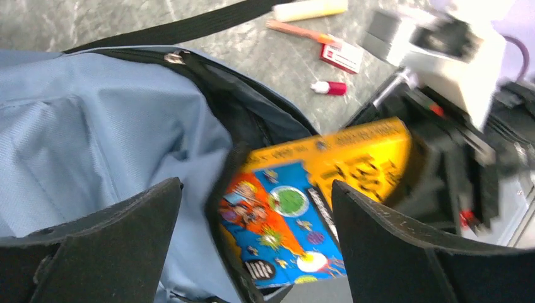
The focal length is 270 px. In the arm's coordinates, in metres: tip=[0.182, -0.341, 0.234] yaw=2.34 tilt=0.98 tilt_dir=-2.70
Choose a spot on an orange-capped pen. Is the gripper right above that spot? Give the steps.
Orange-capped pen: at (325, 39)
Going straight down, the gripper lands at: (232, 179)
Gap right in the picture ≈ 0.188 m
Gap up in the picture ≈ 0.191 m
Picture right, in the arm's axes = (cos(yaw), sin(yaw)) = (cos(2.34), sin(2.34)) = (-0.696, 0.718)
Picture up, in the arm's axes = (-sin(yaw), cos(yaw)) = (-0.718, -0.696)
Move = gap right × picture right + gap up × picture up = 0.188 × (-0.696, 0.718) + 0.191 × (-0.718, -0.696) = (-0.268, 0.002) m
Target = tip + move = (0.182, -0.341) + (-0.268, 0.002) = (-0.086, -0.339) m
Distance to move = √((-0.268)² + 0.002²) = 0.268 m
Lined up (within 0.02 m)? 0.268 ≥ 0.02, so no
